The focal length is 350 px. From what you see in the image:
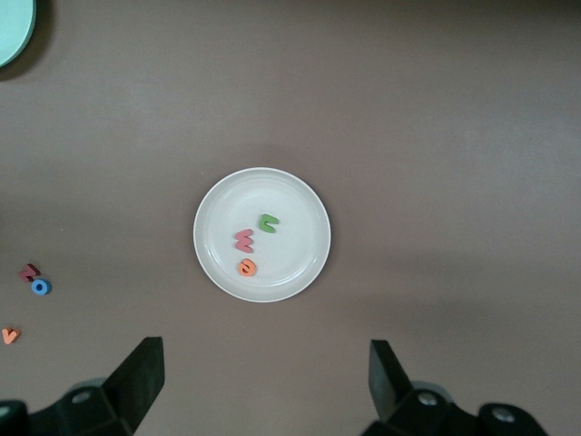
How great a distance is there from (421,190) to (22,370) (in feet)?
2.313

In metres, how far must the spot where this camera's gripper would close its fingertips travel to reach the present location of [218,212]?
0.376

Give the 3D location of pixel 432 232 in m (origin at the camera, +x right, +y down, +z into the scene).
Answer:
(0.210, 0.019, 0.525)

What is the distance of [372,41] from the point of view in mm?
490

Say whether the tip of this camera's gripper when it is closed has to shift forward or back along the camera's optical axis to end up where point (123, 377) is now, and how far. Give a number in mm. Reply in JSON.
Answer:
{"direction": "back", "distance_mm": 47}

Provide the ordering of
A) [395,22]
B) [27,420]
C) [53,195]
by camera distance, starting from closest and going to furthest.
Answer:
[27,420]
[395,22]
[53,195]

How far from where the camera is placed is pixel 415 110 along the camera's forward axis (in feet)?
1.646

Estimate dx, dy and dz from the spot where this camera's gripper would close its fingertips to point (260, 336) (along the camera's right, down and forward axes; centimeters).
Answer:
(-4.0, 12.6, 39.3)

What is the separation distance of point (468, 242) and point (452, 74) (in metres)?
0.244

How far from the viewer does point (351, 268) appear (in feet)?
1.761

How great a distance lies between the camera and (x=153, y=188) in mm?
528

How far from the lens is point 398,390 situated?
0.113 metres

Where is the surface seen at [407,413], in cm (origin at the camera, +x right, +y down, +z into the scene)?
(3.2, 5.5, 9.9)

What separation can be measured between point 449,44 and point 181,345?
1.985 ft

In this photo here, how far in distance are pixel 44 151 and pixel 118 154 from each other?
11.5 cm

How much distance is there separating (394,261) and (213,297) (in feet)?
0.934

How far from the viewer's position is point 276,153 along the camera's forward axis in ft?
1.692

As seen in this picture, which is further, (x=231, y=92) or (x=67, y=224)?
(x=67, y=224)

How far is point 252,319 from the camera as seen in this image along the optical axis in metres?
0.553

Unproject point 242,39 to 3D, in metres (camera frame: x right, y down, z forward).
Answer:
(-0.071, -0.255, 0.495)

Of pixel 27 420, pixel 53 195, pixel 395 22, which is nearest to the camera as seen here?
pixel 27 420

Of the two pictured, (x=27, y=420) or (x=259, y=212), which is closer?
(x=27, y=420)

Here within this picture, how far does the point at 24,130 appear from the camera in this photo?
0.522m

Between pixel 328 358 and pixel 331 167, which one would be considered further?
pixel 328 358

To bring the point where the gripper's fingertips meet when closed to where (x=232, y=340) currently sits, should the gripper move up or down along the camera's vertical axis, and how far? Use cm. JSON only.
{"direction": "down", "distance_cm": 13.3}

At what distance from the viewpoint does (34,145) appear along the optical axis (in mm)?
524
